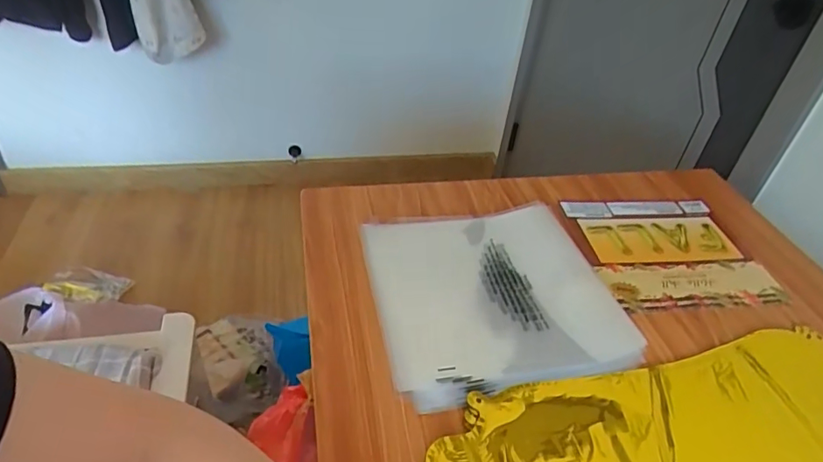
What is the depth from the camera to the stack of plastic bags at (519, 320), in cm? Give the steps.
Edge pixels: (392, 382), (638, 327)
Actual size across the line of sight ≈ 23.7 cm
Size in the image = sqrt((638 - 392)^2 + (382 - 327)^2) = 252 px
Focal length ≈ 530 px
Distance = focal length * actual size / size in the image = 530 * 23.7 / 252 = 49.8 cm
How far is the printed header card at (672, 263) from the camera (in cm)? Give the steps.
Edge pixels: (560, 202), (785, 299)
Actual size across the line of sight ≈ 26.8 cm
Size in the image = sqrt((785 - 560)^2 + (299 - 202)^2) = 245 px
Distance = focal length * actual size / size in the image = 530 * 26.8 / 245 = 58.0 cm
